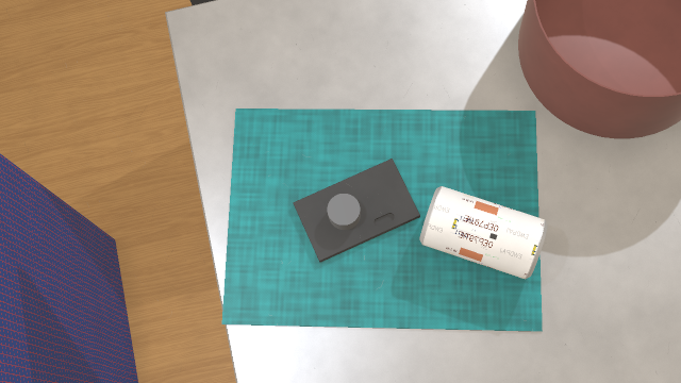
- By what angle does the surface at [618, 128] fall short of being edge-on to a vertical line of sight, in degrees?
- 1 degree.
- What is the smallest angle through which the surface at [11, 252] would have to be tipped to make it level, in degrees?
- 90 degrees.
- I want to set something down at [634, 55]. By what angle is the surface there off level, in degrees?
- 0 degrees.
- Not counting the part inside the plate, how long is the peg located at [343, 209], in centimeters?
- 2.2 cm.
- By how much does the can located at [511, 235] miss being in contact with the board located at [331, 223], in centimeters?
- 0.9 cm.
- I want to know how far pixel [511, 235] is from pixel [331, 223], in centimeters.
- 19.9 cm.
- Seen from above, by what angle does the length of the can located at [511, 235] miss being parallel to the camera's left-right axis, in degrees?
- 20 degrees.
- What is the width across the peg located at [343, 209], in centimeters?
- 3.6 cm.
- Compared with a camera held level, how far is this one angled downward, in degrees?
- 74 degrees.
